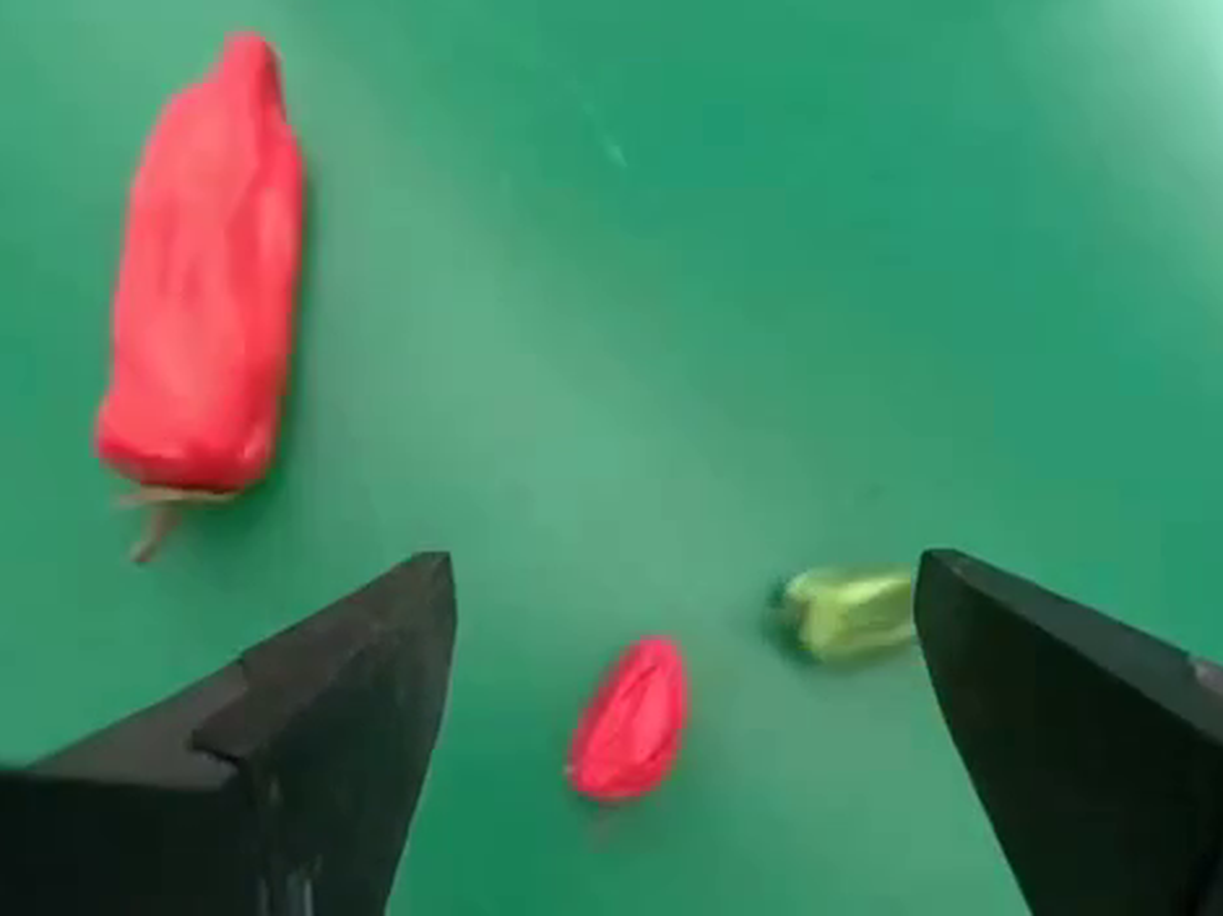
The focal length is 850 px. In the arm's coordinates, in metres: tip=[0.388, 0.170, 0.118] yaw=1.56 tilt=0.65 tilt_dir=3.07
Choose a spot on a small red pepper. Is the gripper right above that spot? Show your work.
Small red pepper: at (631, 716)
Going straight down, the gripper lands at: (633, 646)
Offset right in the picture ≈ -0.001 m
Offset up in the picture ≈ -0.018 m
Picture right, in the arm's axes = (cos(yaw), sin(yaw)) = (cos(1.56), sin(1.56)) = (0.011, 1.000)
Picture up, in the arm's axes = (-sin(yaw), cos(yaw)) = (-1.000, 0.011)
Move = offset right * picture right + offset up * picture up = -0.001 * (0.011, 1.000) + (-0.018) * (-1.000, 0.011) = (0.018, -0.001) m
Goal = tip + move = (0.388, 0.170) + (0.018, -0.001) = (0.406, 0.169) m
Length of the move = sqrt(0.018^2 + (-0.001)^2) = 0.018 m
Lined up (within 0.02 m)? 0.018 < 0.02, so yes
